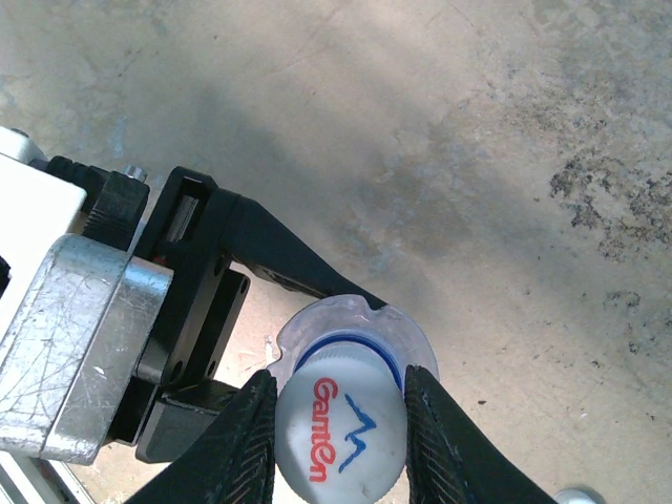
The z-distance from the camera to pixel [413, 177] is 11.7 inches.
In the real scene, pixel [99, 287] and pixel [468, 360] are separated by 9.7 inches, point to point.
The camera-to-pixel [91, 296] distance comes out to 3.0 inches.
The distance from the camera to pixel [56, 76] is 13.2 inches.
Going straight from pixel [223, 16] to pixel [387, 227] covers 8.6 inches.
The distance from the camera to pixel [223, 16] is 13.0 inches.
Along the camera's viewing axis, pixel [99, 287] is 3.1 inches out.
